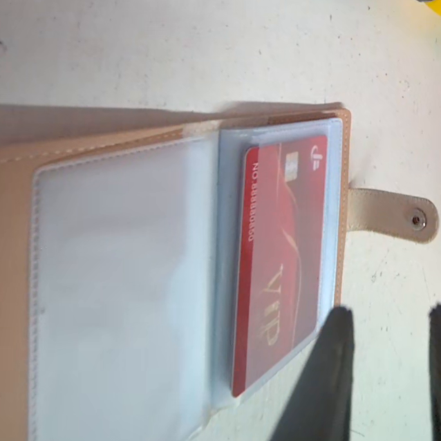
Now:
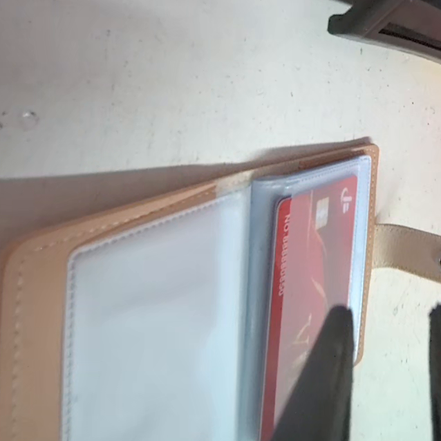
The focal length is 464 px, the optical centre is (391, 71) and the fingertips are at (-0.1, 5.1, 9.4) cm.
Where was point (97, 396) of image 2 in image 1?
[63, 311]
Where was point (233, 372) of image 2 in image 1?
[203, 309]
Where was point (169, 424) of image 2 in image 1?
[137, 348]
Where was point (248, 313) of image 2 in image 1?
[217, 254]
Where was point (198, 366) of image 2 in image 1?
[166, 296]
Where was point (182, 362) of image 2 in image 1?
[150, 291]
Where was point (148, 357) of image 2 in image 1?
[116, 282]
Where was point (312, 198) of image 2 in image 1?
[281, 150]
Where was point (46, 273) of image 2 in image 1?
[11, 185]
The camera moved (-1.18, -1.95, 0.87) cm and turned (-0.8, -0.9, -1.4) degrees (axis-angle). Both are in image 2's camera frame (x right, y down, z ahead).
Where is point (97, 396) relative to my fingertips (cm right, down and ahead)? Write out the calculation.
In image 1: (63, 311)
Lens distortion: small
Without the rotation = (63, 311) rotated by (0.8, 0.9, 1.4) degrees = (70, 292)
Disparity in y = 292 - 396 = -104 px
Pixels from centre = 292 - 71 = 221 px
Depth = (focal length · move down - pixels from centre · move ahead) / disparity = (464 · (-1.95) - 221 · 0.87) / (-104) = (-904.8 - 192.27) / (-104) = -1097.07 / (-104) = 10.5 cm
Right of the camera ≈ -6.7 cm
Down from the camera ≈ 6.9 cm
Offset = (right, down, depth) - fingertips = (-6.7, 6.9, 10.5) - (-0.1, 5.1, 9.4) = (-6.6, 1.8, 1.1) cm
Between the fingers? no
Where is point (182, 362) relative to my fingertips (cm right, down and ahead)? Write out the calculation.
In image 1: (150, 291)
Lens distortion: small
Without the rotation = (150, 291) rotated by (0.8, 0.9, 1.4) degrees = (156, 276)
Disparity in y = 276 - 362 = -86 px
Pixels from centre = 276 - 71 = 205 px
Depth = (focal length · move down - pixels from centre · move ahead) / disparity = (464 · (-1.95) - 205 · 0.87) / (-86) = (-904.8 - 178.35) / (-86) = -1083.15 / (-86) = 12.6 cm
Right of the camera ≈ -5.7 cm
Down from the camera ≈ 7.4 cm
Offset = (right, down, depth) - fingertips = (-5.7, 7.4, 12.6) - (-0.1, 5.1, 9.4) = (-5.6, 2.3, 3.2) cm
Between the fingers? no
